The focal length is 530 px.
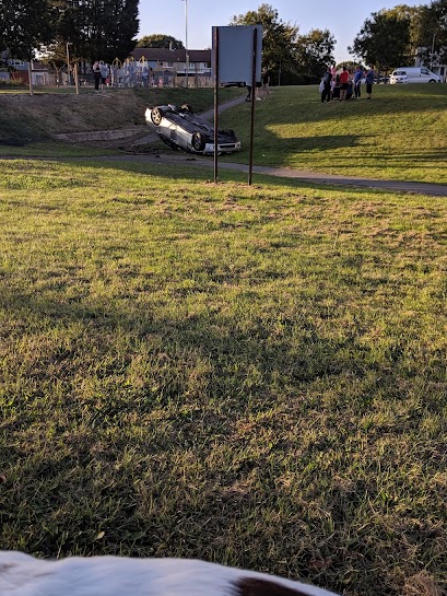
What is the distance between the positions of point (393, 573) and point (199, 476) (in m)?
0.91

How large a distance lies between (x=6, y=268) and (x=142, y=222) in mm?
2664

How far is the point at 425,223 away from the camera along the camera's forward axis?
7.89 metres

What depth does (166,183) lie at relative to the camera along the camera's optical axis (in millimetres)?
11379

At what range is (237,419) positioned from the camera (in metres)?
2.93

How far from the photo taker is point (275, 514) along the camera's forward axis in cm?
228

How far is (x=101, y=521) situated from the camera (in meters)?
2.23

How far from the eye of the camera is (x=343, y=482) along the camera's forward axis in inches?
97.7

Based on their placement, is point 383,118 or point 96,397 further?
point 383,118

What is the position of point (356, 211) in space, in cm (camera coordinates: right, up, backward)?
(221, 143, -872)

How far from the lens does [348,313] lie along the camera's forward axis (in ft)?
14.3

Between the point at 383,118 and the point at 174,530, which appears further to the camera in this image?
the point at 383,118

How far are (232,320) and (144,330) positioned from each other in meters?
0.69

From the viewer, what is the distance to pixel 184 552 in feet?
6.92

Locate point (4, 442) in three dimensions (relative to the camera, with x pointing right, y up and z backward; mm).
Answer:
(-1105, -729, -2671)

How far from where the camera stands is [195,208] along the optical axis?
28.7 ft

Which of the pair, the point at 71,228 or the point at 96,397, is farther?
the point at 71,228

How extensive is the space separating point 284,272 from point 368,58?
248 feet

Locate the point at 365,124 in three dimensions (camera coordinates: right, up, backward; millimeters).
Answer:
(6063, 7417, -22328)

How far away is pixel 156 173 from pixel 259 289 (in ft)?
30.1

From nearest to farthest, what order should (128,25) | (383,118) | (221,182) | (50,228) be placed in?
(50,228) < (221,182) < (383,118) < (128,25)

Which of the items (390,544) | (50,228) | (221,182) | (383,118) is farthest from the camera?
(383,118)

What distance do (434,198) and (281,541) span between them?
10052mm
